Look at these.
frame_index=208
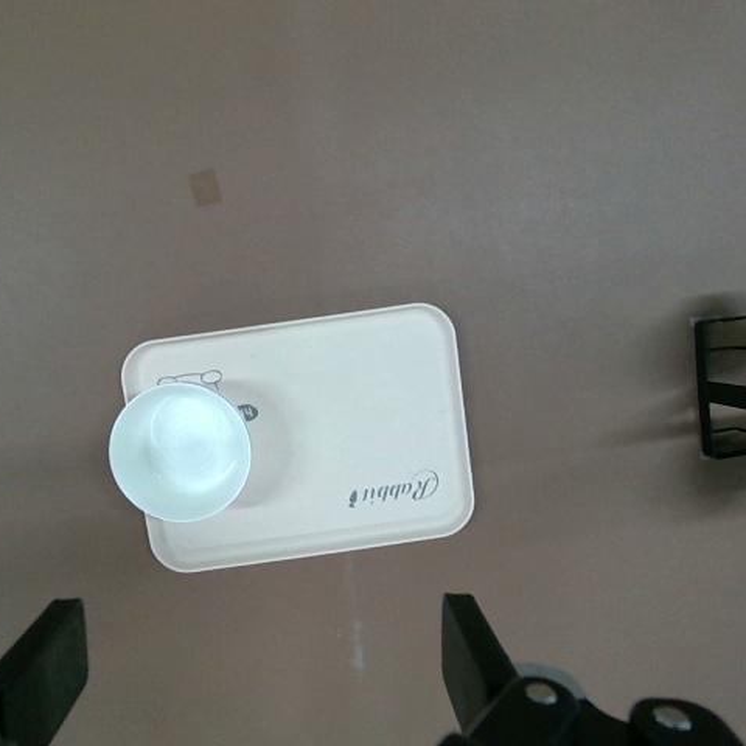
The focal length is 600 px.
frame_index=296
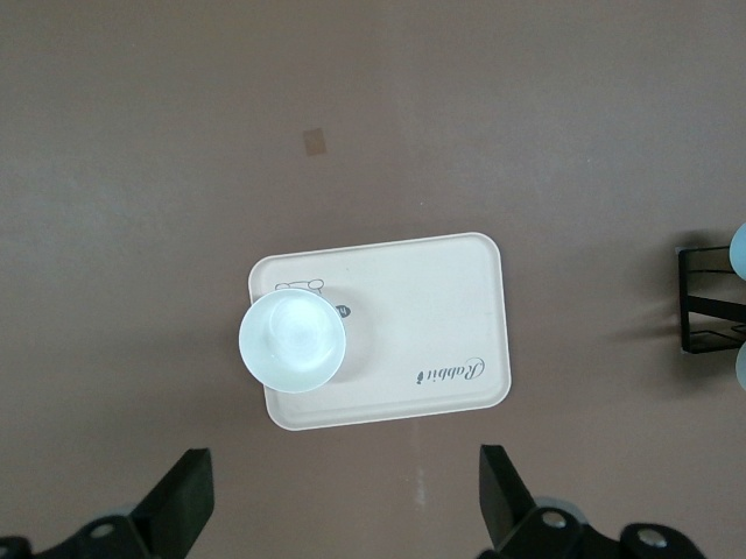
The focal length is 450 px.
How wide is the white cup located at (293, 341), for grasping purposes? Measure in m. 0.119 m
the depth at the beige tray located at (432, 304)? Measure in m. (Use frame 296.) 0.555 m
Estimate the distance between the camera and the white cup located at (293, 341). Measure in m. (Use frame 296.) 0.542 m
